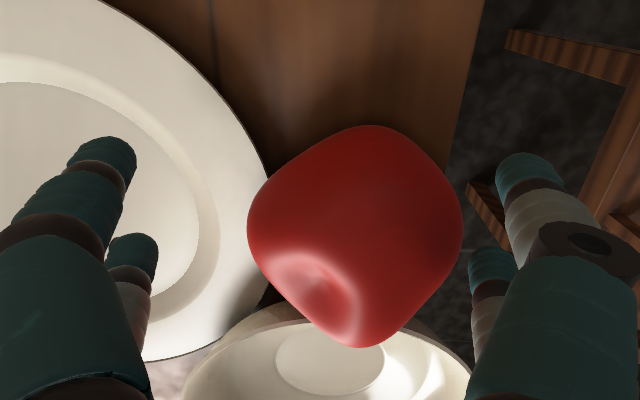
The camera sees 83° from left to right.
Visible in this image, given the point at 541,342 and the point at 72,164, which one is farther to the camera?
the point at 72,164

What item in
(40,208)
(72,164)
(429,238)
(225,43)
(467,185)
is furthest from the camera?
(467,185)

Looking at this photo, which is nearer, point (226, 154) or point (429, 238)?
point (429, 238)

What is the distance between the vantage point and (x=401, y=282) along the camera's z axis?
0.473 feet

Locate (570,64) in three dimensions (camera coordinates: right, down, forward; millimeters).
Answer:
(461, -249, 670)

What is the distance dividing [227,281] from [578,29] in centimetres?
107.3

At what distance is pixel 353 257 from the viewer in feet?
0.450

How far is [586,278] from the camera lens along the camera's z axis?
0.201 feet

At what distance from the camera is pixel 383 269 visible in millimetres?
140

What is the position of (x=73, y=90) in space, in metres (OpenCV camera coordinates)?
(-0.118, -0.052, 0.174)

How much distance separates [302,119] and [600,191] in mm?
586

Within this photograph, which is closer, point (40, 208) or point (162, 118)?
point (40, 208)

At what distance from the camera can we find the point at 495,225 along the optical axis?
3.040 ft

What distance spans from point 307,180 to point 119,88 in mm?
97

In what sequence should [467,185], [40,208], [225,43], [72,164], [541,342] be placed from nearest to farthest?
[541,342] → [40,208] → [72,164] → [225,43] → [467,185]

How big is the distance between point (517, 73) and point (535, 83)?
0.060 meters

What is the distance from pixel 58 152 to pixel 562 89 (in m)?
1.134

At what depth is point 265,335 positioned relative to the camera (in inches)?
9.77

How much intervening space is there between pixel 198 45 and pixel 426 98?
112mm

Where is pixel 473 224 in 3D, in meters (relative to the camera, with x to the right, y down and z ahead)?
(0.498, 0.080, 1.184)

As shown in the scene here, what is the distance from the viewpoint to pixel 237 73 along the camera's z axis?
0.575 ft

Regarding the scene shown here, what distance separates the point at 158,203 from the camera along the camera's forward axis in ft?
0.676

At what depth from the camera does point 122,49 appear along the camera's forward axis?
6.15 inches
